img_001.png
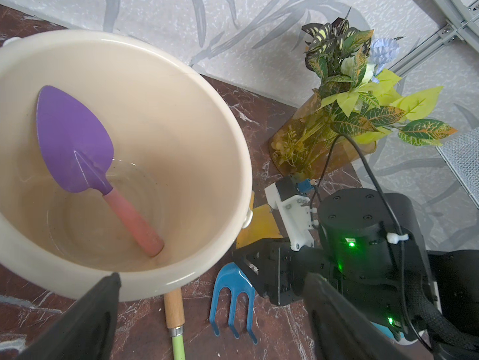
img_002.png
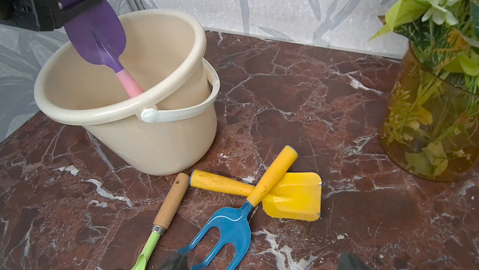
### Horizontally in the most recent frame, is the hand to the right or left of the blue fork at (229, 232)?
Right

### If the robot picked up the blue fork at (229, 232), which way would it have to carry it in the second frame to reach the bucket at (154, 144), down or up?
Up

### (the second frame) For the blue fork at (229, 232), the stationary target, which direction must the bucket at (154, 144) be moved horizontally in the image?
Right

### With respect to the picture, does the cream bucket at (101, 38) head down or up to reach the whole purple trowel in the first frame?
Down

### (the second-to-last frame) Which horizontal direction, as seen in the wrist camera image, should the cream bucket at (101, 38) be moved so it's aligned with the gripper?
Right

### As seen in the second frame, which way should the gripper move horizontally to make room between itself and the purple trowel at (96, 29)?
Right

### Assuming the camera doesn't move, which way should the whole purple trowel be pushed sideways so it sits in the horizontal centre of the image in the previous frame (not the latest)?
Right

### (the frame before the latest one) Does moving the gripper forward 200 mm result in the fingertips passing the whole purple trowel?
Yes

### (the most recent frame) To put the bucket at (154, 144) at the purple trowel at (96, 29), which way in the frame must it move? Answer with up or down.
Up

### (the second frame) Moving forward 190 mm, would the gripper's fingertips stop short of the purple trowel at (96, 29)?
Yes

